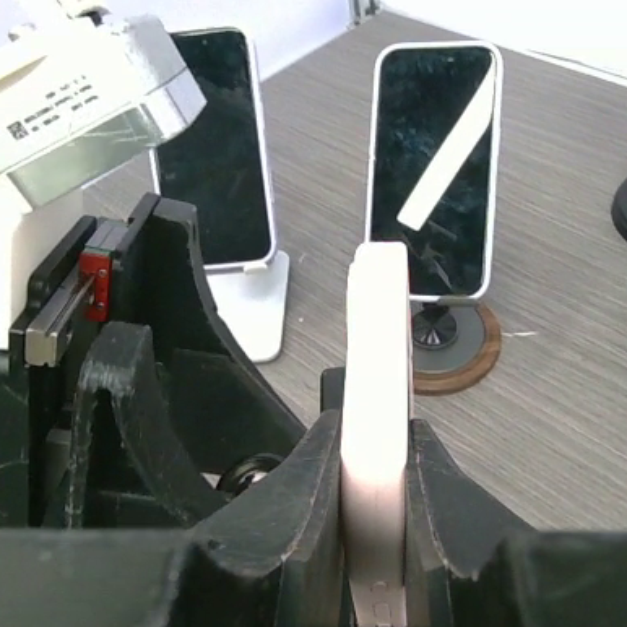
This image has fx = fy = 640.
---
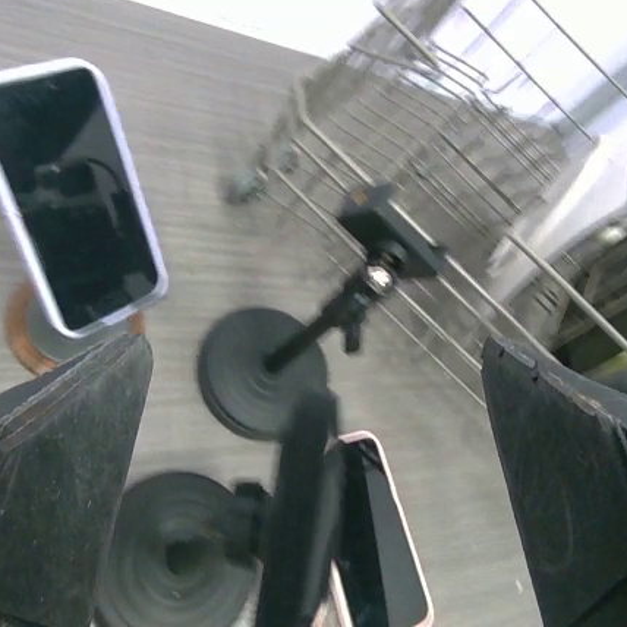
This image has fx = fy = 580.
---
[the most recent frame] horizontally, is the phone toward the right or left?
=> left
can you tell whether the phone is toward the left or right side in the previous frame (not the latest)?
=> right
